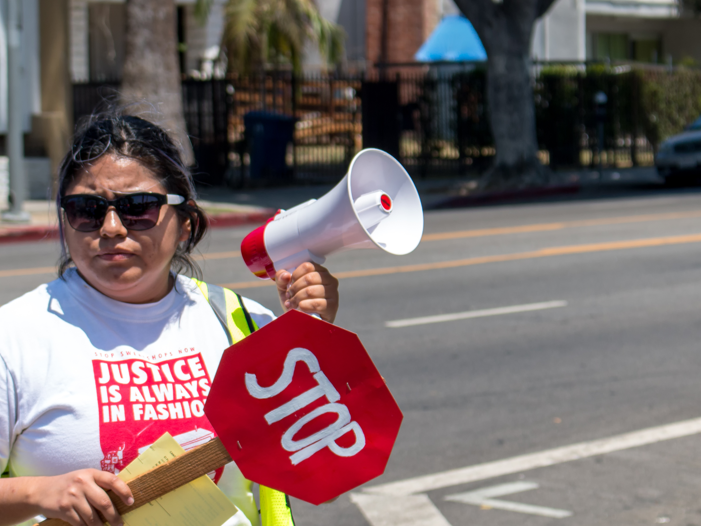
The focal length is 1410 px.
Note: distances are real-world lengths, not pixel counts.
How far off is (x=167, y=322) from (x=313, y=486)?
460mm

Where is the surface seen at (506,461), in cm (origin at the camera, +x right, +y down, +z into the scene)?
(77, 98, 695)

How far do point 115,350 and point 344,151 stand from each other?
964 inches

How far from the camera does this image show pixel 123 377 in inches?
96.2

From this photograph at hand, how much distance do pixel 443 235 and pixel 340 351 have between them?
14.7 metres

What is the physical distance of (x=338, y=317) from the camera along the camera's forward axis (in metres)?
10.5

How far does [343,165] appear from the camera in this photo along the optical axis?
2705cm

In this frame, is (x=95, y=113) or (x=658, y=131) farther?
(x=658, y=131)

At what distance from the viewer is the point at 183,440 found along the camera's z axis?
241 centimetres

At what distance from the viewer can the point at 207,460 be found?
87.6 inches

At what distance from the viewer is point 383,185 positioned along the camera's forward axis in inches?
97.9

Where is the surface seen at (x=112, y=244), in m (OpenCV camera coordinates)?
(-0.42, -0.03, 2.49)

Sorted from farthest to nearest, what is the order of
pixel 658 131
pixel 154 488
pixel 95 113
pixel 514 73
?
pixel 658 131
pixel 514 73
pixel 95 113
pixel 154 488

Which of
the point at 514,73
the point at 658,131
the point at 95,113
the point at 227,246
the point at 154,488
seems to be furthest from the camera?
the point at 658,131

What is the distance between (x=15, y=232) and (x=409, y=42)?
77.2 feet

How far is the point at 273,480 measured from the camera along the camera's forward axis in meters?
2.26

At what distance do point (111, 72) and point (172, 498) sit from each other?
33.1m

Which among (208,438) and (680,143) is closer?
(208,438)

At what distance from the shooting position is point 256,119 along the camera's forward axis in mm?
25272

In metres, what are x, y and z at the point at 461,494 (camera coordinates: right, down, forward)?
(0.51, 1.05, 6.40)

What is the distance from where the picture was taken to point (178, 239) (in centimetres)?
261

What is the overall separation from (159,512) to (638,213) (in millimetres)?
17527

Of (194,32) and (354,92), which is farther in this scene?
(194,32)
